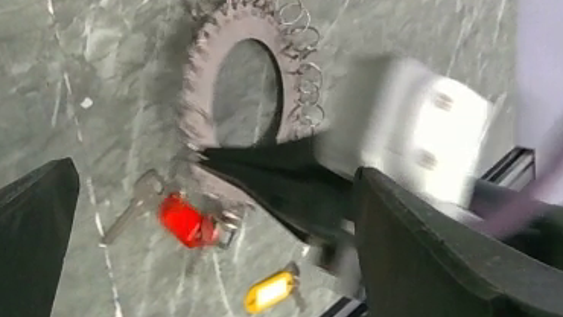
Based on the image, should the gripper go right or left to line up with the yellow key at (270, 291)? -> right
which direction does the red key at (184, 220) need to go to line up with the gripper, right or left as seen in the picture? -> right
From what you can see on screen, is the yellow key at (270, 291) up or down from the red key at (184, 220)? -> down
